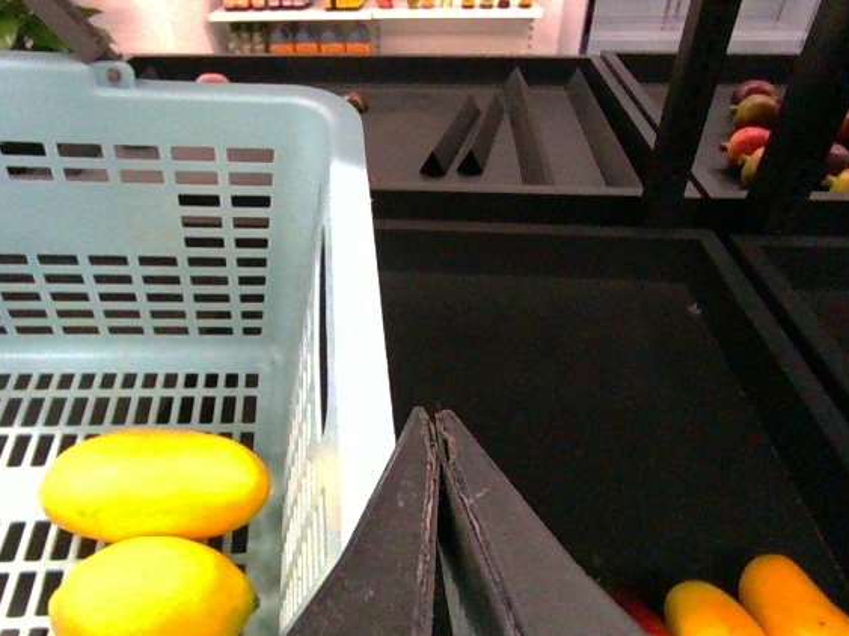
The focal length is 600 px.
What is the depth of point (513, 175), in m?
1.067
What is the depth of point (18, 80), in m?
0.289
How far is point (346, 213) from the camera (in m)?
0.243
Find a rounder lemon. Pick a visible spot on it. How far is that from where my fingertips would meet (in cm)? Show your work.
Where the fingertips would meet: pixel (430, 431), depth ~ 10.0 cm
Rounder lemon: pixel (150, 597), depth ~ 26.3 cm
Forward = object depth - fingertip depth = 26.3 - 10.0 = 16.3 cm
Right of the fingertips ~ -11.1 cm
Down from the fingertips ~ 11.1 cm
Straight-line distance = sqrt(forward**2 + right**2 + down**2) = sqrt(16.3**2 + (-11.1)**2 + 11.1**2) = 22.6 cm
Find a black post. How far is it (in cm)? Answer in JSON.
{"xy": [692, 64], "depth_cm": 68.4}
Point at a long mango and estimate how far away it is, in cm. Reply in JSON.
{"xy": [154, 484], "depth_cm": 30.0}
